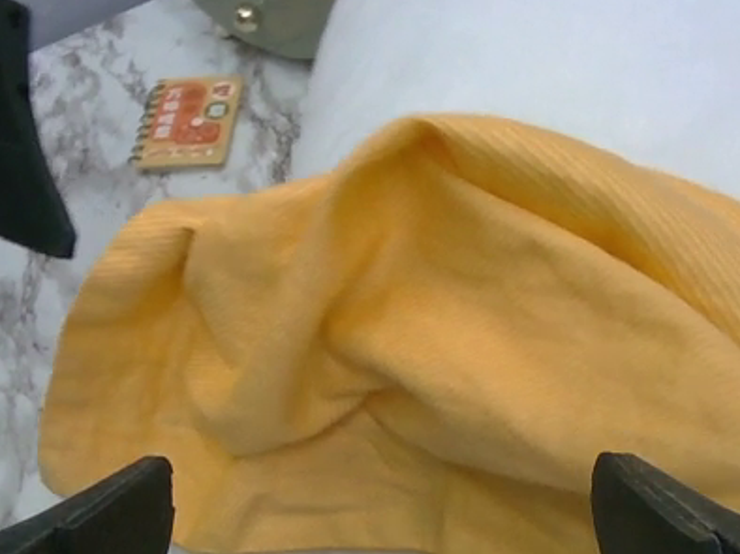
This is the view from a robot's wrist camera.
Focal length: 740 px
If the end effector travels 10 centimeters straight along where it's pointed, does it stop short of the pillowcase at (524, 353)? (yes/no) no
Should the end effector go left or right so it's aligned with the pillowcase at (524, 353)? right
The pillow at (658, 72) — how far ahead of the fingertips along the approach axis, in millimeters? 170 millimeters
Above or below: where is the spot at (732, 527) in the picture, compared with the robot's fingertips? below
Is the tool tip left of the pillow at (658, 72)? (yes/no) yes
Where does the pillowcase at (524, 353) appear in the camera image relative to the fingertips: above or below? above
